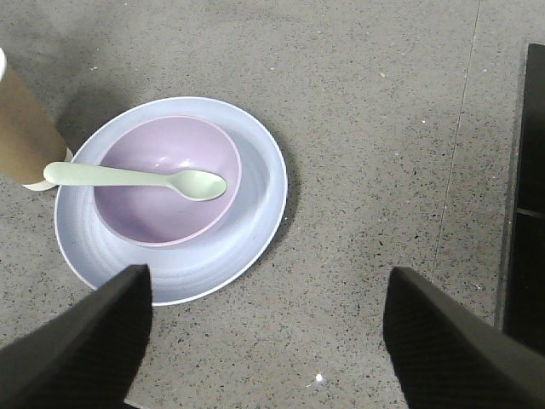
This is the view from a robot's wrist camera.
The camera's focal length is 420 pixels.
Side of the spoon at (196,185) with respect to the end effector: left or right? Left
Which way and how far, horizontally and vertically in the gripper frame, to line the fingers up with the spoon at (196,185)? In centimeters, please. 7.0 centimeters left, then 7.1 centimeters down
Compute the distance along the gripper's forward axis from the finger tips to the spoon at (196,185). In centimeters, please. 28.2 centimeters
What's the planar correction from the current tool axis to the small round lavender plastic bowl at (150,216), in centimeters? 11.3 centimeters left, then 9.7 centimeters down
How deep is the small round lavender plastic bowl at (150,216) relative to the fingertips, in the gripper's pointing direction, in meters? 0.266 meters
